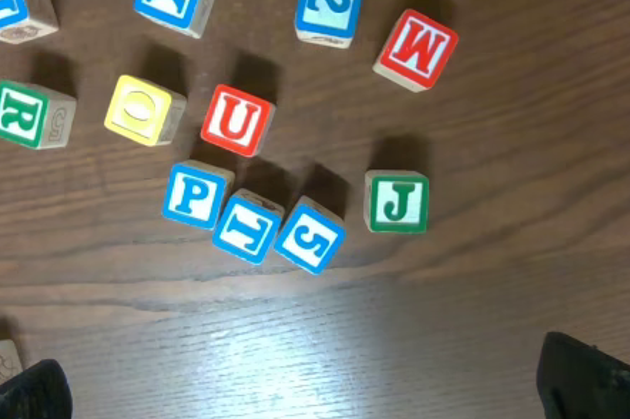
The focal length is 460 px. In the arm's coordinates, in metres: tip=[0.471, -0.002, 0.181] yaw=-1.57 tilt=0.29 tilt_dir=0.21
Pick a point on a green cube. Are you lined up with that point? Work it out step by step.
Green cube: pixel (395, 187)
Spot straight below the gripper: (307, 238)
Offset right in the image ≈ 0.046 m
Offset up in the image ≈ 0.029 m
Image right, in the arm's axes = (cos(yaw), sin(yaw)) = (cos(-1.57), sin(-1.57)) = (0.001, -1.000)
Image up, in the arm's axes = (-sin(yaw), cos(yaw)) = (1.000, 0.001)
Move = offset right * image right + offset up * image up = 0.046 * (0.001, -1.000) + 0.029 * (1.000, 0.001) = (0.029, -0.046) m
Target = tip + move = (0.471, -0.002) + (0.029, -0.046) = (0.500, -0.048) m
Distance to move = sqrt(0.029^2 + (-0.046)^2) = 0.054 m
Lined up (within 0.02 m)? 0.054 >= 0.02, so no
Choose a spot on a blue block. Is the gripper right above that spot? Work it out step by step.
Blue block: pixel (312, 234)
Spot straight below the gripper: (307, 238)
Offset right in the image ≈ 0.003 m
Offset up in the image ≈ 0.003 m
Image right, in the arm's axes = (cos(yaw), sin(yaw)) = (cos(-1.57), sin(-1.57)) = (0.001, -1.000)
Image up, in the arm's axes = (-sin(yaw), cos(yaw)) = (1.000, 0.001)
Move = offset right * image right + offset up * image up = 0.003 * (0.001, -1.000) + 0.003 * (1.000, 0.001) = (0.003, -0.003) m
Target = tip + move = (0.471, -0.002) + (0.003, -0.003) = (0.474, -0.005) m
Distance to move = sqrt(0.003^2 + (-0.003)^2) = 0.004 m
Lined up (within 0.02 m)? 0.004 < 0.02, so yes
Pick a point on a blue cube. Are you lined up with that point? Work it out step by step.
Blue cube: pixel (328, 10)
Spot straight below the gripper: (307, 238)
Offset right in the image ≈ 0.009 m
Offset up in the image ≈ 0.116 m
Image right, in the arm's axes = (cos(yaw), sin(yaw)) = (cos(-1.57), sin(-1.57)) = (0.001, -1.000)
Image up, in the arm's axes = (-sin(yaw), cos(yaw)) = (1.000, 0.001)
Move = offset right * image right + offset up * image up = 0.009 * (0.001, -1.000) + 0.116 * (1.000, 0.001) = (0.116, -0.009) m
Target = tip + move = (0.471, -0.002) + (0.116, -0.009) = (0.587, -0.011) m
Distance to move = sqrt(0.116^2 + (-0.009)^2) = 0.116 m
Lined up (within 0.02 m)? 0.116 >= 0.02, so no
